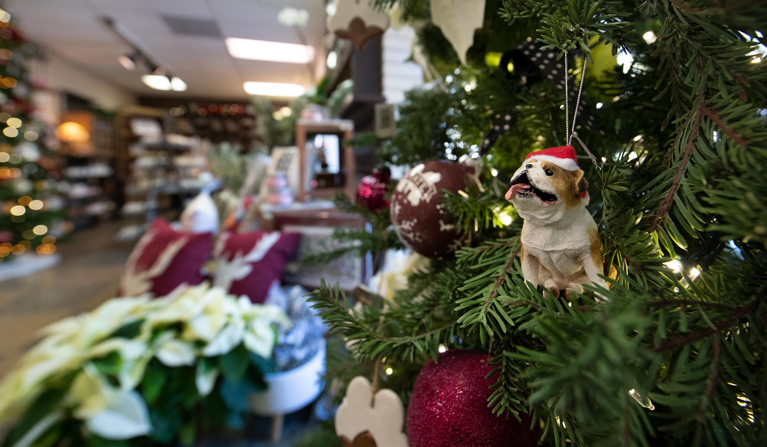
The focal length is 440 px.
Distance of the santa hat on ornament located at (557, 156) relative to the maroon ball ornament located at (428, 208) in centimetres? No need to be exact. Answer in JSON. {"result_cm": 14}
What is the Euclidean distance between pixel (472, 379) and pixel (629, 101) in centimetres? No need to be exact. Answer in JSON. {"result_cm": 28}
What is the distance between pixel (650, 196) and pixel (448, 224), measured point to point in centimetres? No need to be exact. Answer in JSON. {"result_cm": 17}
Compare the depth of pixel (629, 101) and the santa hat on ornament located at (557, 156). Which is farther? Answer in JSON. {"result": "pixel (629, 101)"}
